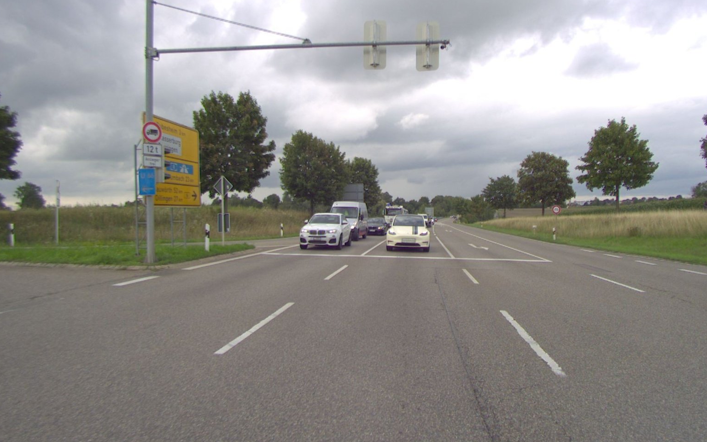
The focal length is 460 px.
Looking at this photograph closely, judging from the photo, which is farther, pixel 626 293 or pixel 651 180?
pixel 651 180

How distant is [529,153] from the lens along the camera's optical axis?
6513cm

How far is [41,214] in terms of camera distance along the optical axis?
28.2 metres

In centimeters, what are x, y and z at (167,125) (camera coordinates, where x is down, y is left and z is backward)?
(-308, 617, -1540)

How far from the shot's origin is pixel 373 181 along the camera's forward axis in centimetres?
7410

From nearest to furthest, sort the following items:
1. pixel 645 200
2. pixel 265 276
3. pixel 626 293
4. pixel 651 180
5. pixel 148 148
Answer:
pixel 626 293
pixel 265 276
pixel 148 148
pixel 651 180
pixel 645 200

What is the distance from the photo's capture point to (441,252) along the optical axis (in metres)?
19.1

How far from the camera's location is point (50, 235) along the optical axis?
1040 inches

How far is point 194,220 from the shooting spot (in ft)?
114

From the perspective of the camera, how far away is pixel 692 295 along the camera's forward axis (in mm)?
9017

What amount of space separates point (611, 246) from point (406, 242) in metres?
12.8

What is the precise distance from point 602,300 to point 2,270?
1391 centimetres

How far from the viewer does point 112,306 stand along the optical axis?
23.7 feet

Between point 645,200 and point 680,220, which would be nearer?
point 680,220

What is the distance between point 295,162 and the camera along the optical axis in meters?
53.7

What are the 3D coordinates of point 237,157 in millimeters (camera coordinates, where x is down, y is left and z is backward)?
(-4793, 8981, -35872)

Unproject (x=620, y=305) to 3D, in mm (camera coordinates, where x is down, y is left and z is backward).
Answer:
(1394, -4549, -7673)

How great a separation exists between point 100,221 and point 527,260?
86.0ft

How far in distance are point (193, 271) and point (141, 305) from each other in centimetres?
443

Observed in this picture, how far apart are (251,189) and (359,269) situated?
28102mm

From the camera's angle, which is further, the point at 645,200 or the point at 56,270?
the point at 645,200

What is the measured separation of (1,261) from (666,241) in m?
28.8

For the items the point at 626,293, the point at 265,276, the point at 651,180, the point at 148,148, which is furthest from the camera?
the point at 651,180
